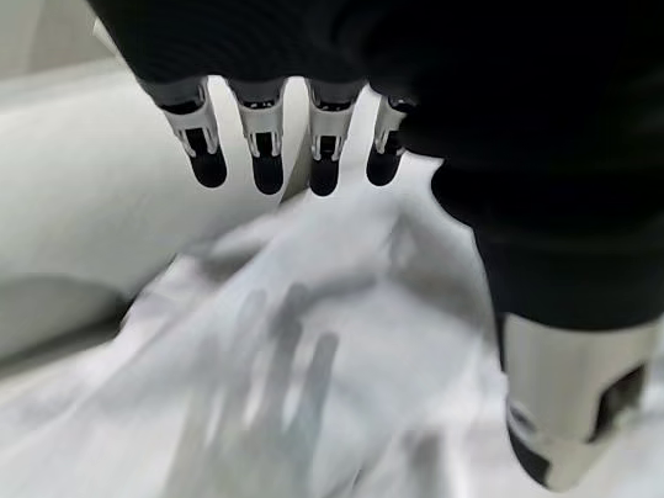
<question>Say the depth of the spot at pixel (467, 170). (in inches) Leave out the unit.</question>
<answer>2.8</answer>
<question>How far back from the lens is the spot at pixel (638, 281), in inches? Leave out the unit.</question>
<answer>2.6</answer>
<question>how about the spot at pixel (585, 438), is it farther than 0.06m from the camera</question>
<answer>Yes</answer>
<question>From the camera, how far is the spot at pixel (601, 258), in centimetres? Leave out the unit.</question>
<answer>6.4</answer>
